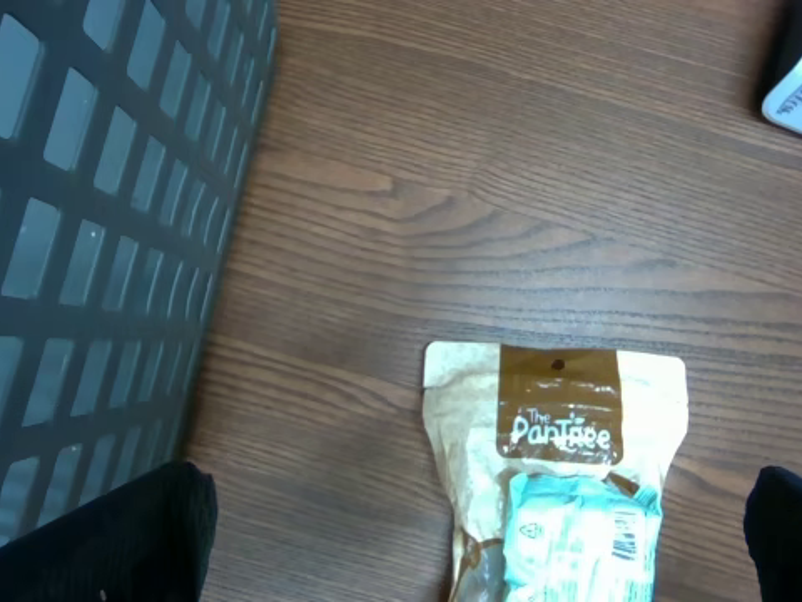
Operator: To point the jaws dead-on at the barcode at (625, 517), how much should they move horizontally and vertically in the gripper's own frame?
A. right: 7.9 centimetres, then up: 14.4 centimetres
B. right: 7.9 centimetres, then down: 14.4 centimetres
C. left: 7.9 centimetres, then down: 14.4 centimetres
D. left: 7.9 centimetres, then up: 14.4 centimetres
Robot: B
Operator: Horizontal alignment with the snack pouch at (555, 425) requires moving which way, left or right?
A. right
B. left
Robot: A
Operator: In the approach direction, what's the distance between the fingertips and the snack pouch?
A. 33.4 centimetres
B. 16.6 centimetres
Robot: B
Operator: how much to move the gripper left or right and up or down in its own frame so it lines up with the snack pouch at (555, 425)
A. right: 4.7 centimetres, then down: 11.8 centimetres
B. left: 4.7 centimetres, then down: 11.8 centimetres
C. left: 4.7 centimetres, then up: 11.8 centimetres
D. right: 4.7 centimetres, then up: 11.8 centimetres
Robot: A
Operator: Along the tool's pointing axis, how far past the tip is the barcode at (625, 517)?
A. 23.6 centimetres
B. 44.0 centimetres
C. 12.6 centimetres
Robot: C
